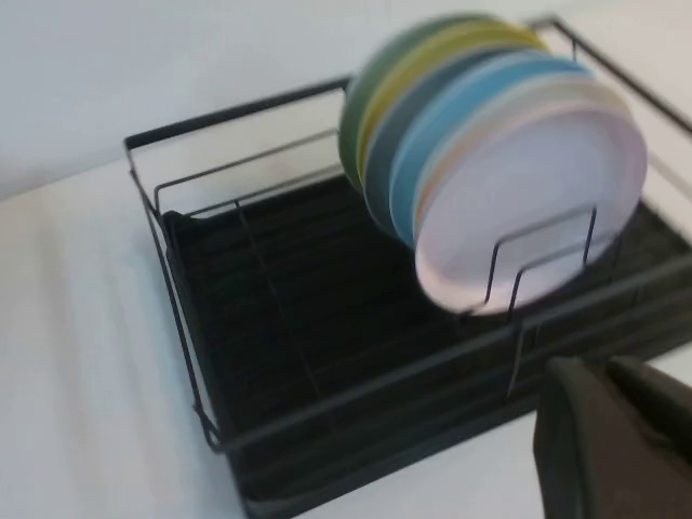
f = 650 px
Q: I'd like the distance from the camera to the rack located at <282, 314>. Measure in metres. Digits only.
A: 0.545
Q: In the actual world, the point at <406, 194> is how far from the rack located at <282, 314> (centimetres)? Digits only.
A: 16.8
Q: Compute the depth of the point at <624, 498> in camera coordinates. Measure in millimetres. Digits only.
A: 65
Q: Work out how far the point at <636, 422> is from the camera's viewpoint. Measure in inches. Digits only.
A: 3.4
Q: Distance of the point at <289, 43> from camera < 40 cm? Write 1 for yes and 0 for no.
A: 0
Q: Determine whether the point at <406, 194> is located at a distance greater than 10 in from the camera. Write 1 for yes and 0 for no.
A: 1
